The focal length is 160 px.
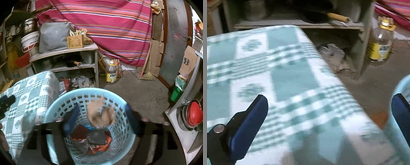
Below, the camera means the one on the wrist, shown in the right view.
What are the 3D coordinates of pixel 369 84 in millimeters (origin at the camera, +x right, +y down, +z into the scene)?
(382, 19, 952)

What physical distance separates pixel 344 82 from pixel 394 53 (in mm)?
610

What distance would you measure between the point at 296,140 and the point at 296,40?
0.828 ft

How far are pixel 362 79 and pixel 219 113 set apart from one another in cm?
89.7

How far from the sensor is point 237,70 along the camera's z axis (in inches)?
11.90

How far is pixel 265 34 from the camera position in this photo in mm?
389

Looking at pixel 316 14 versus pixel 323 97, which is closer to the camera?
pixel 323 97

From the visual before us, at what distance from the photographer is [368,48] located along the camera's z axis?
105.1cm

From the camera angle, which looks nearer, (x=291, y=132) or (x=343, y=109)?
(x=291, y=132)

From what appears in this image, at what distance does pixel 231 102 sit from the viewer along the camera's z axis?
0.809 feet

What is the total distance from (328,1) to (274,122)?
2.539 feet

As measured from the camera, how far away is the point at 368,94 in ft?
2.938

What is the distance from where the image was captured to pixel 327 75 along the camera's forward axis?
29.2cm

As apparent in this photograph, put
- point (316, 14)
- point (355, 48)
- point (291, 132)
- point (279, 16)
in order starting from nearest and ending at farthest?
point (291, 132) → point (316, 14) → point (279, 16) → point (355, 48)

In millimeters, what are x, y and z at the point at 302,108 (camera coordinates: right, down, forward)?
(-9, 41, 241)

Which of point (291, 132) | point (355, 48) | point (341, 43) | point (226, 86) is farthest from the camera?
point (341, 43)

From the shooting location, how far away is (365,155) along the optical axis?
18.1 centimetres

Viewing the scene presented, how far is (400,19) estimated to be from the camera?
1066 millimetres

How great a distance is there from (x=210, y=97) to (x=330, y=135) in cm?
21.6

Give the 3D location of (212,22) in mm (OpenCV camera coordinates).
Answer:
(-409, -223, 534)

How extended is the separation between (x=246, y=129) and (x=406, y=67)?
1266 mm

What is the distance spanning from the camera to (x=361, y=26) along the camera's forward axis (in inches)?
29.14

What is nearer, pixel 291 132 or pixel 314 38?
pixel 291 132
